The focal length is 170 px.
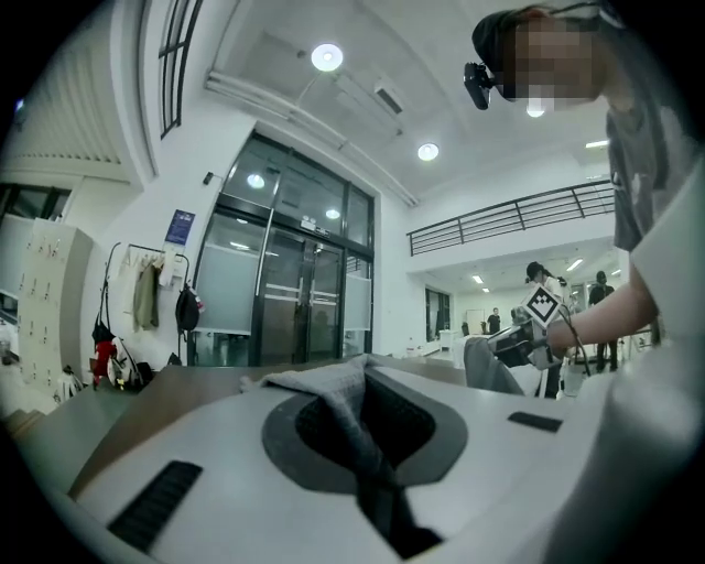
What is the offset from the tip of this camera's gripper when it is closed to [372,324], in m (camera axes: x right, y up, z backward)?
(0.393, -0.879, -3.710)

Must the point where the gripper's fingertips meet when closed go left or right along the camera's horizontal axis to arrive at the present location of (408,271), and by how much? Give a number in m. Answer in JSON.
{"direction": "right", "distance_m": 1.446}

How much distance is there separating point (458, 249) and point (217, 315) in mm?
4903

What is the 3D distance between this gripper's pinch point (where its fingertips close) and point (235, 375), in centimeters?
71.9

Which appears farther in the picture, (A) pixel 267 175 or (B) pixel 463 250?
(B) pixel 463 250

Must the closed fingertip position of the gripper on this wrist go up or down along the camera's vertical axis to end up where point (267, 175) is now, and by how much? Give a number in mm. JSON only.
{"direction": "up", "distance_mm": 2099}

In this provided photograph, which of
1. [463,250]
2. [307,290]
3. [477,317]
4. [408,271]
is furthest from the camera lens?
[477,317]

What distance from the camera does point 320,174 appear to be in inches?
135.13

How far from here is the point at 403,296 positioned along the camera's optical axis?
14.249 ft

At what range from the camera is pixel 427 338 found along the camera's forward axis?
534.1 cm

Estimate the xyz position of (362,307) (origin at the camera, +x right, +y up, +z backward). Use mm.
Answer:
(168, -538, -3797)

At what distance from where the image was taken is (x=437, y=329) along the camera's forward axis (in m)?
5.92

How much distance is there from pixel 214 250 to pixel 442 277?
5758 mm

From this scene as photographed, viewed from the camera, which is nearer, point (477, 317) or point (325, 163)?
point (325, 163)

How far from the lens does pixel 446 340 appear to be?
552.4 cm

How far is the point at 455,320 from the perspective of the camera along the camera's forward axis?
21.160 feet

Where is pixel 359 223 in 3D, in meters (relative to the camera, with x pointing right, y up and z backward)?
(0.103, 1.577, -4.134)

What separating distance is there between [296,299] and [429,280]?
4.36 metres

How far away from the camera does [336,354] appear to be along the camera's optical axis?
3.13m

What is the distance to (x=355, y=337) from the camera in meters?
3.60

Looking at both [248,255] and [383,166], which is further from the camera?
[383,166]

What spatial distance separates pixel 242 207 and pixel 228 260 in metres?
0.87

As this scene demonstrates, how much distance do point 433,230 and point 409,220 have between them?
962 millimetres

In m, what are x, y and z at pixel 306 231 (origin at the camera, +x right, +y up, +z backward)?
(-0.897, 0.968, -2.930)

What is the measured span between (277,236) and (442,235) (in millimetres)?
3907

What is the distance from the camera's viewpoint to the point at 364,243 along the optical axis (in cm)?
414.1

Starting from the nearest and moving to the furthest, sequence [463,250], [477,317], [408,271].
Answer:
[463,250], [408,271], [477,317]
